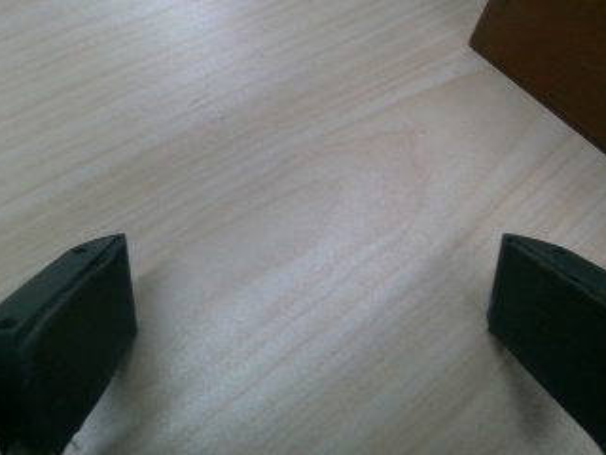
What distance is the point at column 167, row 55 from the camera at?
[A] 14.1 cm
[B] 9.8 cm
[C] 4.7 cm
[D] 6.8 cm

A

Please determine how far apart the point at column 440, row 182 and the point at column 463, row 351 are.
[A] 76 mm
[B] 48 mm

B

